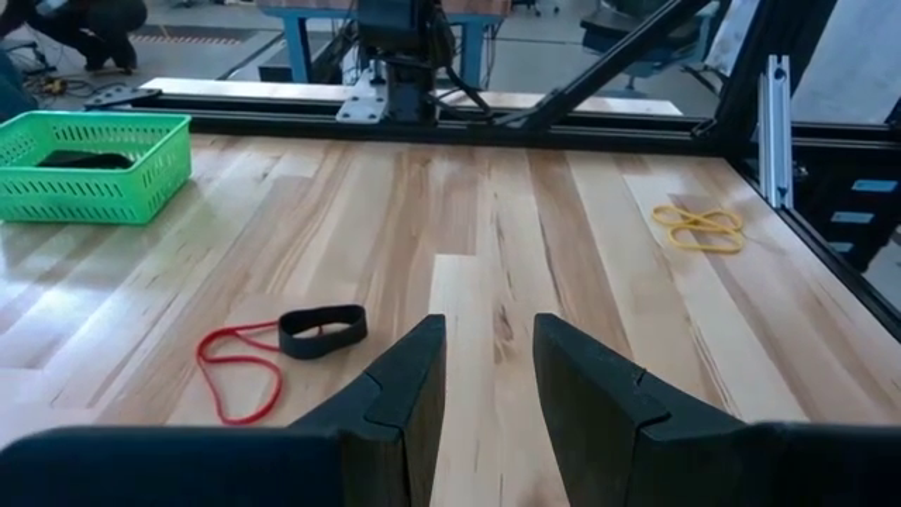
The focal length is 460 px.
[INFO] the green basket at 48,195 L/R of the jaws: left
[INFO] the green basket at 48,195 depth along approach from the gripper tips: 25.2 cm
